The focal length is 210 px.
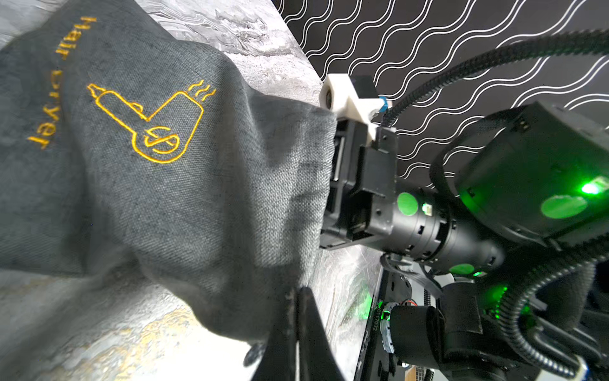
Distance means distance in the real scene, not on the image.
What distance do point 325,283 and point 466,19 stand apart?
1.422ft

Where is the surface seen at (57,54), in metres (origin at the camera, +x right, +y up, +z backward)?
(-0.155, 0.075, -0.135)

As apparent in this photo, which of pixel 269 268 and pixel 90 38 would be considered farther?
pixel 90 38

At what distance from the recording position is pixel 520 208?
0.386 feet

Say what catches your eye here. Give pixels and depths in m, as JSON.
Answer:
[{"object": "dark grey bag", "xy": [171, 197], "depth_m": 0.129}]

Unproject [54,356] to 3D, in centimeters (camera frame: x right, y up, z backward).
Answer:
(-13.2, -8.9, -11.4)

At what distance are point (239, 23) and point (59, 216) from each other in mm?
315

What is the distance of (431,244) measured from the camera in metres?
0.136

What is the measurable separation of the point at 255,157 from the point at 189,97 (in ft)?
0.306

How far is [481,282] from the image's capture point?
15.8 cm

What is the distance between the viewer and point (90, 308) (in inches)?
5.06

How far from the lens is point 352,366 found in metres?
0.247

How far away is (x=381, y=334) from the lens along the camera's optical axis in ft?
0.926

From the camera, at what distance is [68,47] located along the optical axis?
13.8cm

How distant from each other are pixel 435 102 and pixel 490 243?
0.345 m

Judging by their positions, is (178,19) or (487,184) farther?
(178,19)

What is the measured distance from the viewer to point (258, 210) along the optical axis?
0.113 metres

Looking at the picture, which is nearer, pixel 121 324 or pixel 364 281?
pixel 121 324
